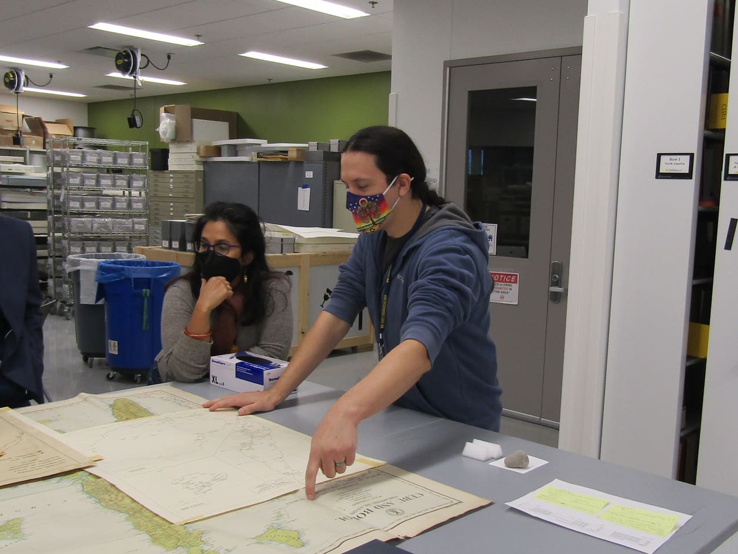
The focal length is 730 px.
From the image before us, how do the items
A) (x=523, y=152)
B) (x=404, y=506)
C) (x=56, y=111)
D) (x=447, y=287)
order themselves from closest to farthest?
1. (x=404, y=506)
2. (x=447, y=287)
3. (x=523, y=152)
4. (x=56, y=111)

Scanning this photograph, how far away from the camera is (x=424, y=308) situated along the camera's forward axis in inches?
60.8

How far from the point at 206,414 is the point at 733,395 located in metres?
1.91

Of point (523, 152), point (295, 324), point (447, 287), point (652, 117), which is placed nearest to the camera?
point (447, 287)

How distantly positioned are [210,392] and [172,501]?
2.46ft

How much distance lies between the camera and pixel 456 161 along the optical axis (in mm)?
4774

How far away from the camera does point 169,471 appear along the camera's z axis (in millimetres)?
1342

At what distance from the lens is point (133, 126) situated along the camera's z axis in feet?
27.2

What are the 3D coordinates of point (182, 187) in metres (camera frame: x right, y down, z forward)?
(-2.27, -1.08, 9.01)

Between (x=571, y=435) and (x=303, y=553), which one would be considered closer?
(x=303, y=553)

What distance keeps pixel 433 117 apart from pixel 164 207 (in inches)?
210

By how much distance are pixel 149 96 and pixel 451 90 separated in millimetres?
9026

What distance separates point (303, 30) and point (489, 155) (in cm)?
325

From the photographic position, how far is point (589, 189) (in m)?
2.84

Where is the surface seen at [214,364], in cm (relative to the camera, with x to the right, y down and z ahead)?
(-42, 24, 203)

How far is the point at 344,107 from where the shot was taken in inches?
382

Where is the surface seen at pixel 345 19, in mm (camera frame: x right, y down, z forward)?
(-209, -2321, 6697)

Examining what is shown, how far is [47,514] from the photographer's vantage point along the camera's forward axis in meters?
1.16

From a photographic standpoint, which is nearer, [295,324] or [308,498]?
[308,498]

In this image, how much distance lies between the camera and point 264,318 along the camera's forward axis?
97.0 inches

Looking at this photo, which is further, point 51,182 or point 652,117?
point 51,182

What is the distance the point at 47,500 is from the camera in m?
1.21

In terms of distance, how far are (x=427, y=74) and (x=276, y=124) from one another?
18.6 feet
